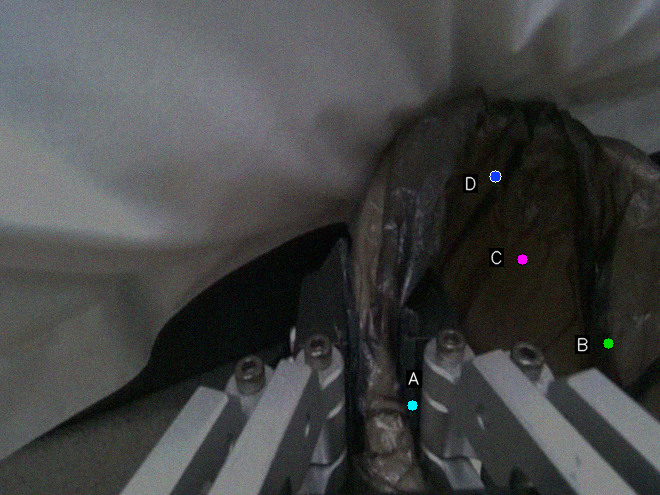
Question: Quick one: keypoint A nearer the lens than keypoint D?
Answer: Yes.

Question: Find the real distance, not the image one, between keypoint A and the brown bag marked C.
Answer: 12.7 centimeters.

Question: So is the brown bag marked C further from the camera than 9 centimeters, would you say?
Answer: Yes.

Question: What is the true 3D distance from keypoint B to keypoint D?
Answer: 9.1 centimeters.

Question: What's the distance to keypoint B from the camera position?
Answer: 18.2 centimeters.

